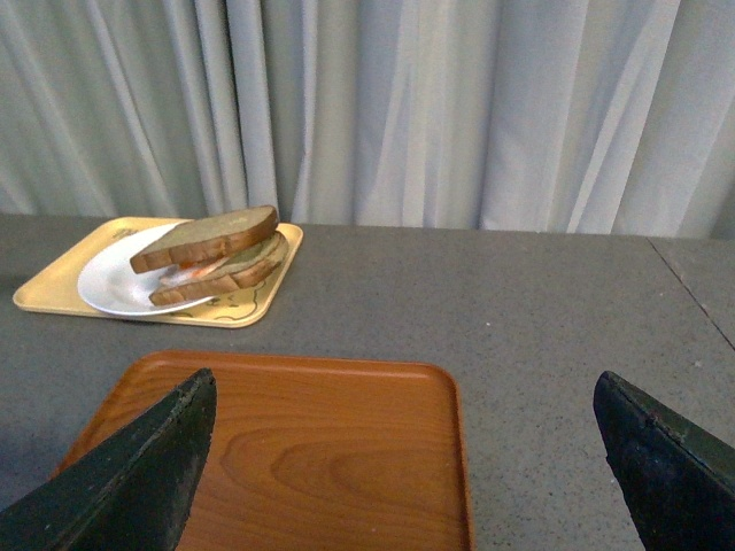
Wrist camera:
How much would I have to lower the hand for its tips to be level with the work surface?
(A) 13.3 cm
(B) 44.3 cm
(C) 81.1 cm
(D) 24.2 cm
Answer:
(D) 24.2 cm
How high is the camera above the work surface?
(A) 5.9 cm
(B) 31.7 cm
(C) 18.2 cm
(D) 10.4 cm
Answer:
(B) 31.7 cm
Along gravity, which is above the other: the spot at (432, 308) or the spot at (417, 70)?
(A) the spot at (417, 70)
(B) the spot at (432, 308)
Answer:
(A) the spot at (417, 70)
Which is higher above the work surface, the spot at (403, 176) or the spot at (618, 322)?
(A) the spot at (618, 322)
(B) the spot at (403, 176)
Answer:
(B) the spot at (403, 176)
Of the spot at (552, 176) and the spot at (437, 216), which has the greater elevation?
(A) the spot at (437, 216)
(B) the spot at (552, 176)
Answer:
(B) the spot at (552, 176)
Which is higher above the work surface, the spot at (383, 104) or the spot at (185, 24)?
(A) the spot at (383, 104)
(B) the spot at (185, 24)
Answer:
(B) the spot at (185, 24)
